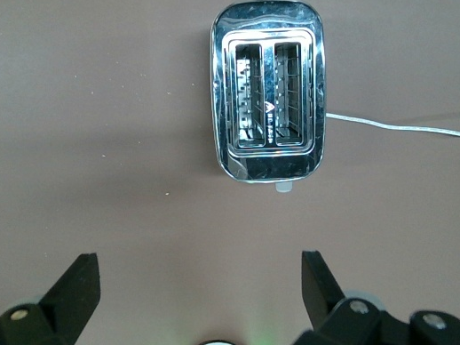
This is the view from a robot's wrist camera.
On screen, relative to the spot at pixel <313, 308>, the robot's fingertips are higher.
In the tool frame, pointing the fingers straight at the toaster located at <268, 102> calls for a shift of 75 mm to the right and 65 mm up.
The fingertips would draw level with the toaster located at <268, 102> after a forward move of 313 mm.
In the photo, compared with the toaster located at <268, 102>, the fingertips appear lower.
